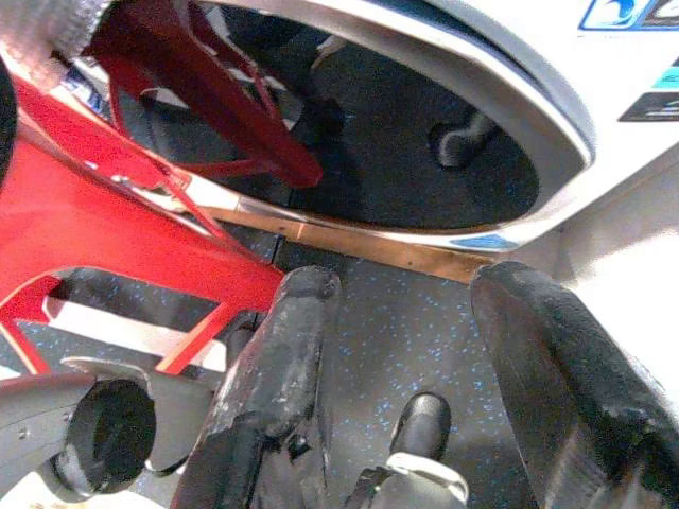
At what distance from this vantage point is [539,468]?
71mm

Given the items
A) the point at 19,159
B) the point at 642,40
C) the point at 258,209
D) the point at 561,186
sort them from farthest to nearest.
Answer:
1. the point at 258,209
2. the point at 561,186
3. the point at 19,159
4. the point at 642,40

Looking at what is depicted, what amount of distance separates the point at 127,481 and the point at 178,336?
0.417 meters

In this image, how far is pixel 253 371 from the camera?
0.205 feet

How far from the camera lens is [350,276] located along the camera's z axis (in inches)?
27.40

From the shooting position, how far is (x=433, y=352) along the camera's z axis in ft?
2.127

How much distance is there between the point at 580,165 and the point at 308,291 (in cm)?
26.5

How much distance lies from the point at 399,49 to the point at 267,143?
1.188ft

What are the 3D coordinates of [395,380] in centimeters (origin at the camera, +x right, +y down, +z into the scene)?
(8.2, 19.9, 65.1)

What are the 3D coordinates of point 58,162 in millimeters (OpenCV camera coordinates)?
(-207, -63, 311)

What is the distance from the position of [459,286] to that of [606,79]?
47.4 cm

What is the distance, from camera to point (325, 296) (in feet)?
0.261

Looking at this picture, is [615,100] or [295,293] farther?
[615,100]

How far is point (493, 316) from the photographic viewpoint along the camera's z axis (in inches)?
3.60

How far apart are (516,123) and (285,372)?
22.9 cm

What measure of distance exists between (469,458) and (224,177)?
550 mm

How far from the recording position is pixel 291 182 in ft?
2.197

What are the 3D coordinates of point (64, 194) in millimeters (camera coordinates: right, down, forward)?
(-203, -40, 311)

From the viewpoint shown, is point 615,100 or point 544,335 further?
point 615,100

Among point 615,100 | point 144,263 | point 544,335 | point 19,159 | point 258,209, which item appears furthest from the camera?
point 258,209

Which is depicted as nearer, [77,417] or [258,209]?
[77,417]

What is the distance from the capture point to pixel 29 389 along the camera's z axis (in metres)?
0.290

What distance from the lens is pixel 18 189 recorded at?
0.933 ft
